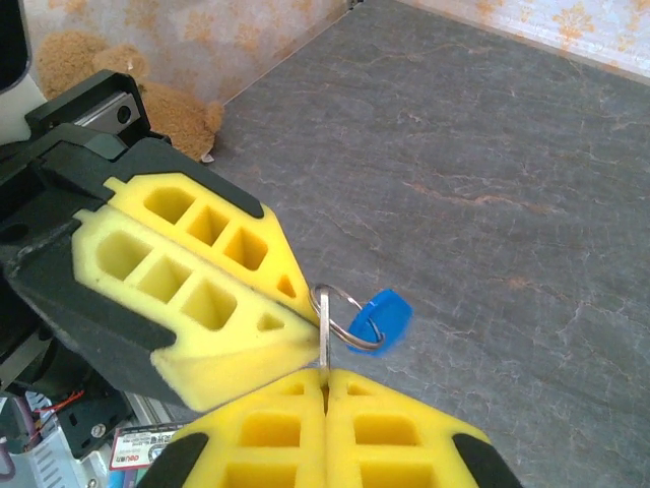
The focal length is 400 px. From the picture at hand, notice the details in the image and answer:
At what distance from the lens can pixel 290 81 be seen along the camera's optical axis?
680 millimetres

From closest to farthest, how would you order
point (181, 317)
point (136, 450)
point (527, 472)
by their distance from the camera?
point (181, 317), point (527, 472), point (136, 450)

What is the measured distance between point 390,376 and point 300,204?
0.25 m

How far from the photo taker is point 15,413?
46.7 cm

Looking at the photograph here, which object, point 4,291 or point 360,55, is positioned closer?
point 4,291

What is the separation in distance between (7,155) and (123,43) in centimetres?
59.0

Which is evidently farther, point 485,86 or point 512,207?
point 485,86

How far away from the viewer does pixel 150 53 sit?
0.63 m

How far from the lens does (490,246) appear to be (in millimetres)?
447

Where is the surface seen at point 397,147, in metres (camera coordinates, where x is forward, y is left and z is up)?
(0.551, -0.095, 0.129)

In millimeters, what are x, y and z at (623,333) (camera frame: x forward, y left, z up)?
(372, -278, -88)

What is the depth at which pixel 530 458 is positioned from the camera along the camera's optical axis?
339 mm

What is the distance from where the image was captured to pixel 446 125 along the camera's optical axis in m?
0.55

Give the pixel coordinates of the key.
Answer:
[323, 341]

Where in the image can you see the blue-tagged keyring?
[385,316]

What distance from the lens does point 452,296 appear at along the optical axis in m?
0.43

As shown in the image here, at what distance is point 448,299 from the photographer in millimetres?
426

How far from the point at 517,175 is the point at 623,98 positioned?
18.7cm

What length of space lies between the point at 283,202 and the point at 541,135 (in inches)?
13.74
